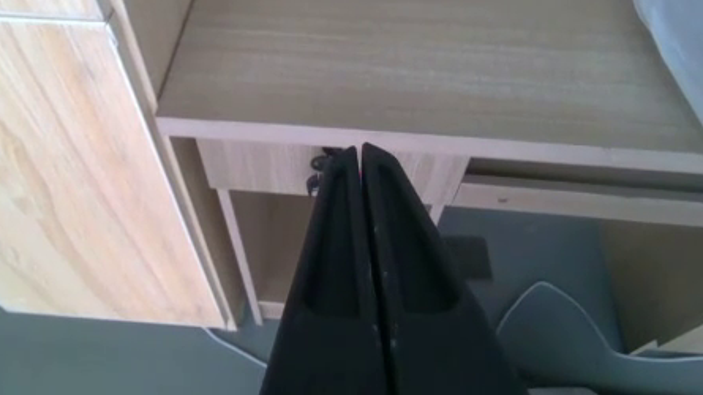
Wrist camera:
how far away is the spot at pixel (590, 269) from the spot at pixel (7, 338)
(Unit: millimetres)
approximately 1305mm

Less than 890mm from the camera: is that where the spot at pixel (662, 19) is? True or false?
true

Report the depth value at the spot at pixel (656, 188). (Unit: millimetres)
approximately 614mm

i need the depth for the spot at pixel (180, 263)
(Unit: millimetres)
approximately 773mm

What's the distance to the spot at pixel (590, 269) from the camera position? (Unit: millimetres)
approximately 1254mm

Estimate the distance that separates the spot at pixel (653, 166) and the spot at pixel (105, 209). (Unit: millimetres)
approximately 621mm

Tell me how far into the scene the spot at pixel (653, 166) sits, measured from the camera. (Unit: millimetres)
approximately 523mm

